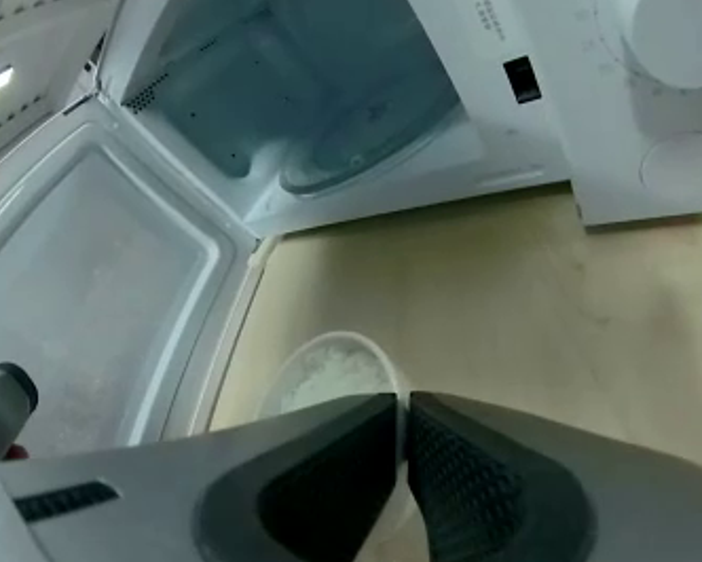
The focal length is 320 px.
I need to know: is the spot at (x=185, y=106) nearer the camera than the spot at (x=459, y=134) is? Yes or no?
no

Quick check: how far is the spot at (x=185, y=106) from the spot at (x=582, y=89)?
I'd say 37.0 centimeters.

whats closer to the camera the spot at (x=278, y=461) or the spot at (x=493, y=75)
The spot at (x=278, y=461) is nearer.

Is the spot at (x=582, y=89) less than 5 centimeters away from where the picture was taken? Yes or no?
no

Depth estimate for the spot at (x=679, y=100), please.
5.9 centimeters from the camera.

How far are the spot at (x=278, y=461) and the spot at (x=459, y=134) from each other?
It comes to 20.1 centimeters.

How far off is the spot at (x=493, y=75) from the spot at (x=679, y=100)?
Looks like 7.9 centimeters.

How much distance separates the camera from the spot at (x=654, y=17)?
4.3 centimeters.

